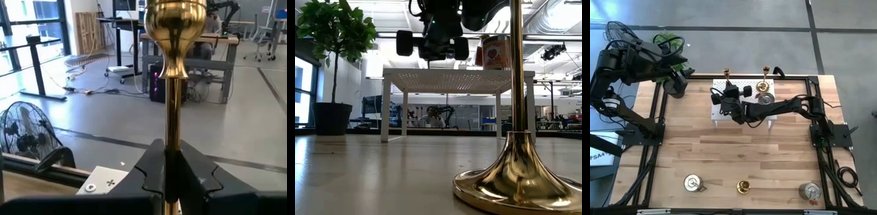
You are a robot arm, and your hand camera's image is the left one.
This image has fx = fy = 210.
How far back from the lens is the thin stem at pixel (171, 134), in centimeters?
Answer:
Estimated at 9 cm.
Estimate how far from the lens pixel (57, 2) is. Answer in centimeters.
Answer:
497 cm, roughly.
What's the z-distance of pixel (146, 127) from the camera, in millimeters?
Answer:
Roughly 2300 mm.
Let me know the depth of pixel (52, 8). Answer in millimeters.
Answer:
Roughly 4872 mm from the viewpoint.
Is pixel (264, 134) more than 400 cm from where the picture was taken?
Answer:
No.
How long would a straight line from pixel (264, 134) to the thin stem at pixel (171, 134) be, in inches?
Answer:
Best guess: 97 in.
